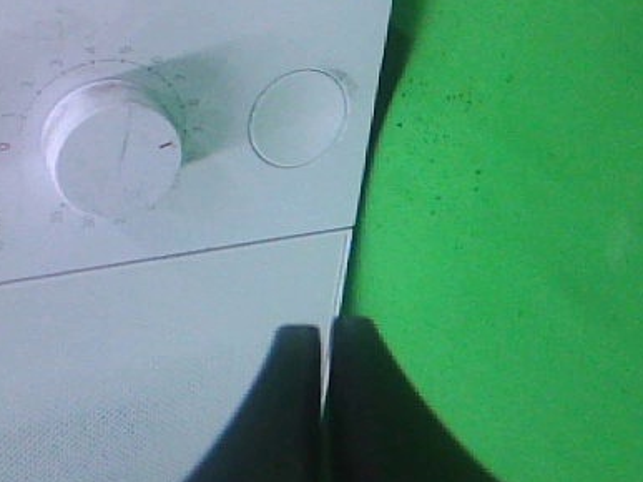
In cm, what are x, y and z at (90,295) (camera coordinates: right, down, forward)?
(-7.4, 1.7, 27.0)

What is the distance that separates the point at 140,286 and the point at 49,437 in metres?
0.07

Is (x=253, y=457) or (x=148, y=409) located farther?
(x=148, y=409)

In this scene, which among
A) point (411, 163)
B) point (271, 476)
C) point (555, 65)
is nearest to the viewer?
point (271, 476)

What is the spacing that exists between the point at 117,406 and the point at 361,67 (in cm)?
14.8

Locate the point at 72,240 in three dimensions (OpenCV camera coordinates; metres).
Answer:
(-0.076, 0.000, 0.254)

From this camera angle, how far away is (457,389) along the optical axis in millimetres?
273

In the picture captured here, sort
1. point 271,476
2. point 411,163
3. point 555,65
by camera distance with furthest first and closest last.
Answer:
point 411,163 → point 555,65 → point 271,476

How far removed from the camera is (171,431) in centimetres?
32.1

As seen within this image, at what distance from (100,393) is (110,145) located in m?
0.11

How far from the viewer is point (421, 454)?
8.6 centimetres

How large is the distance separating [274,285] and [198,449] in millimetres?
79

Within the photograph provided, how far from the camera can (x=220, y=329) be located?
0.30 m

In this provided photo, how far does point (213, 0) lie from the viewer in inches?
9.05

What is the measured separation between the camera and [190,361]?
30.4 centimetres

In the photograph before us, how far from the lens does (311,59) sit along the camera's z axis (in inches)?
9.88

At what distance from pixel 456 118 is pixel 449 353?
7.6cm

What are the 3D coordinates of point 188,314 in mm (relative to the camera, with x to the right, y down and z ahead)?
(-46, 25, 291)

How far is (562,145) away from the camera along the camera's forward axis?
0.735 feet

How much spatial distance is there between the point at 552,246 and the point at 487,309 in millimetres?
35

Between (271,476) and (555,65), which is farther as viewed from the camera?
(555,65)

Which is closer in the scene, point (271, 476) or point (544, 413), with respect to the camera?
point (271, 476)

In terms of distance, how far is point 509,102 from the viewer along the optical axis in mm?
241
